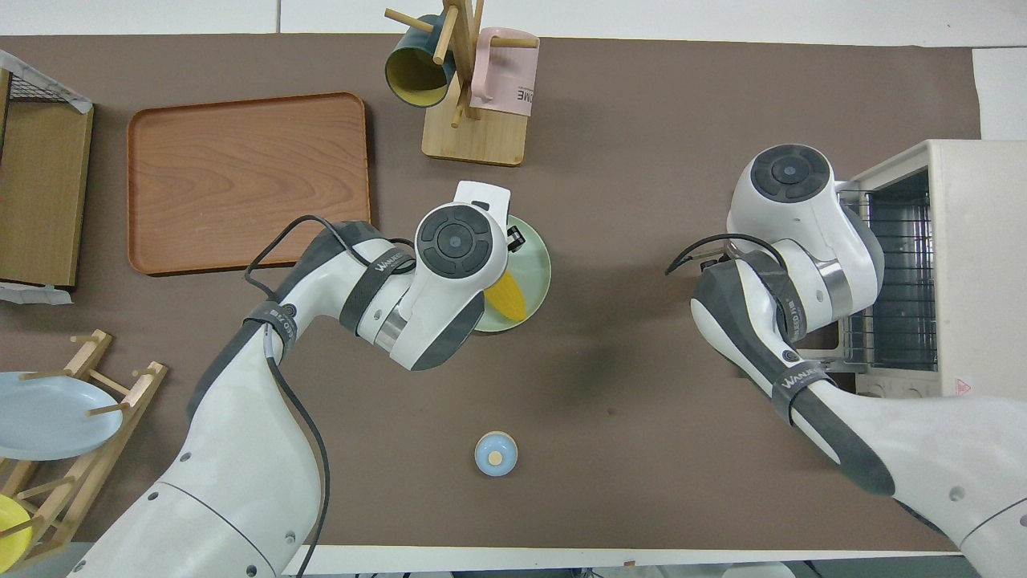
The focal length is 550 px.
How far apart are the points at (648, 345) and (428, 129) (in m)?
0.482
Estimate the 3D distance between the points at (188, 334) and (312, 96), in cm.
41.6
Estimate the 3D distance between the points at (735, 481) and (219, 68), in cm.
103.3
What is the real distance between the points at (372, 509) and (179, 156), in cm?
62.7
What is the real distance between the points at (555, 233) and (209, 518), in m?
0.615
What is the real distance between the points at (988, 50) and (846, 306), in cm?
70.7
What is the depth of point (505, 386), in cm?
84.1
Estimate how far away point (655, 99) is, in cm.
88.1
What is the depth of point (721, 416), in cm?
83.9
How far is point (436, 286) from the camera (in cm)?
50.5
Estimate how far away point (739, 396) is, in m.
0.839
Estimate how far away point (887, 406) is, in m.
0.416
